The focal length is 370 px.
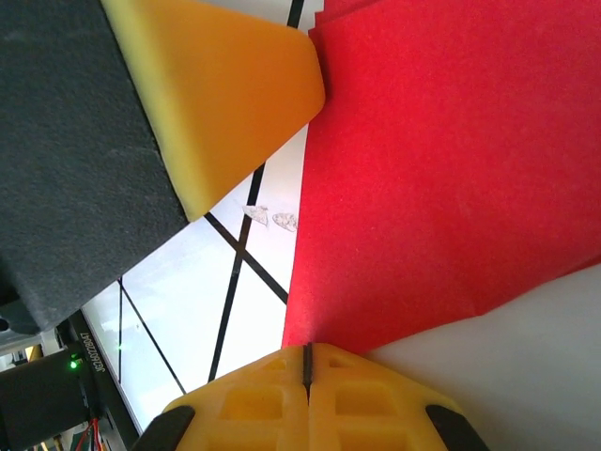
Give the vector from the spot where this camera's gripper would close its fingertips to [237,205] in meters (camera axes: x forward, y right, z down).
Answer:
(0.022, -0.022, -0.042)

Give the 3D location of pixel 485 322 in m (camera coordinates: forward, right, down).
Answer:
(0.064, 0.032, 0.016)

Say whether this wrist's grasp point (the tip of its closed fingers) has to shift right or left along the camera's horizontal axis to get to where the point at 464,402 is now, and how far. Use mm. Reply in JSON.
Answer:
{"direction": "right", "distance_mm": 29}

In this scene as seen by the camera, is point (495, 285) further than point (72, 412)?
No

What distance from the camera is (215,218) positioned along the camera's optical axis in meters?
0.126

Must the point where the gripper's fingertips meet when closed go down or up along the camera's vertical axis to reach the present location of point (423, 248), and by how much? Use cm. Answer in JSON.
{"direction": "up", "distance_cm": 3.1}

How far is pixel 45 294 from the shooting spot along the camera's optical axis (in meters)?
0.061

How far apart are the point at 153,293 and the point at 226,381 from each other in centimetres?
12.8

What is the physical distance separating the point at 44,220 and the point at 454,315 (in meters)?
0.071

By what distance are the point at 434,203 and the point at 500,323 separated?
0.077ft

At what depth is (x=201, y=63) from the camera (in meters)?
0.056

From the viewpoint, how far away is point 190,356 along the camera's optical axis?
16.5 cm

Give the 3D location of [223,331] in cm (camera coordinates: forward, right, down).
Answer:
(13.7, -2.9, 3.8)

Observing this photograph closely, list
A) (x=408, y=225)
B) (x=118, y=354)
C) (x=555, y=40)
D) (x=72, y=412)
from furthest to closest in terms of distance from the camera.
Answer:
1. (x=72, y=412)
2. (x=118, y=354)
3. (x=408, y=225)
4. (x=555, y=40)

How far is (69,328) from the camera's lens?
0.329 meters

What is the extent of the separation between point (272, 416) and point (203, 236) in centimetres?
7.8

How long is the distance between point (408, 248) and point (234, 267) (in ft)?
0.218

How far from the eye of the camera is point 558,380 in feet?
0.189

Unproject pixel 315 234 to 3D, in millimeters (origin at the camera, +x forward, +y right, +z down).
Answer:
(90, 4, 1)

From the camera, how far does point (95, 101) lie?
0.171 ft

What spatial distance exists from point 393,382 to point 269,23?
0.069 meters

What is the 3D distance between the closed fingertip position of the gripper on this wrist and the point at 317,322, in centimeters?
1.1

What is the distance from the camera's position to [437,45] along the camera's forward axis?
0.200ft

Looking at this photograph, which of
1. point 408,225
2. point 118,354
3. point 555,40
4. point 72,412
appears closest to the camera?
point 555,40

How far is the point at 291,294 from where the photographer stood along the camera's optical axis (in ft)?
0.332

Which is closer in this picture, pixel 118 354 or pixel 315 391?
pixel 315 391
